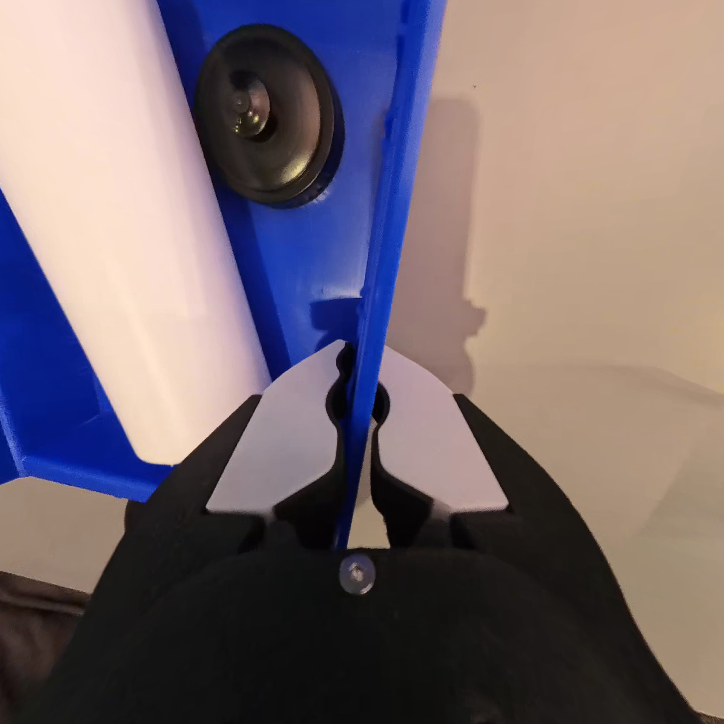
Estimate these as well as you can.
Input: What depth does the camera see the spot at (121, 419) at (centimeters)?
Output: 15.2 cm
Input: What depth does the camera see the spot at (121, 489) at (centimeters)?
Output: 17.9 cm
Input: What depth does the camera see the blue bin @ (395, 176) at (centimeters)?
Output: 7.2 cm
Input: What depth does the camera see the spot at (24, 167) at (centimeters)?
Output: 10.4 cm
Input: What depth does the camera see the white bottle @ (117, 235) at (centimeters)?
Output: 11.4 cm
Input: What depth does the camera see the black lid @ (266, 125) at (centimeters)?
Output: 12.1 cm
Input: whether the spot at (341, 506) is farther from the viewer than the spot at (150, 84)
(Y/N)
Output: N
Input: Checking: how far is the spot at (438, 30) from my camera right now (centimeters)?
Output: 6.4 cm
